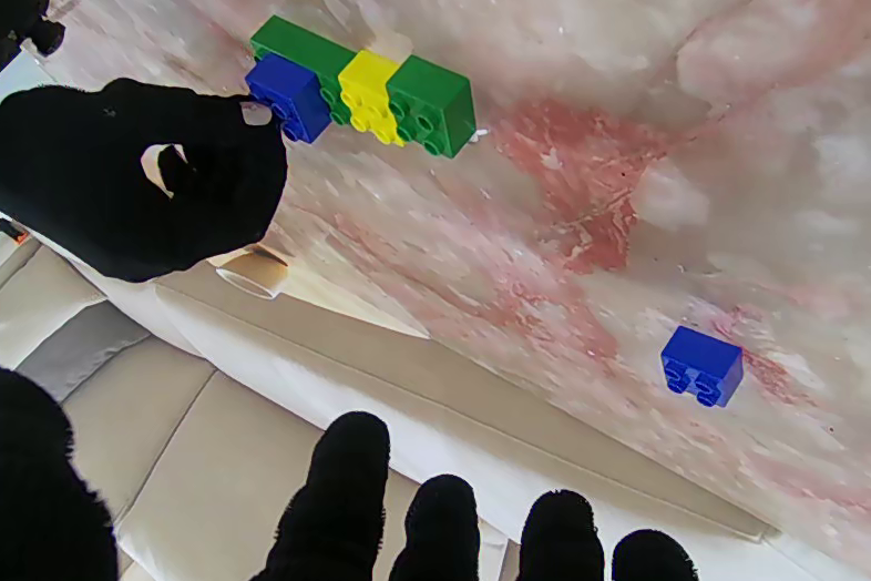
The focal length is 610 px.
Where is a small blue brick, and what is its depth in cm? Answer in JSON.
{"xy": [699, 357], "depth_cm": 29.0}
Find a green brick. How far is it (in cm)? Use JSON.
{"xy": [429, 91], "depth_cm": 25.0}
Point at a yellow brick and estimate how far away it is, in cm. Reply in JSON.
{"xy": [365, 78], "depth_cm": 26.8}
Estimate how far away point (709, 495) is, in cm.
47.2
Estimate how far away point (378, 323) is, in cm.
66.9
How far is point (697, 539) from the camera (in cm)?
46.7
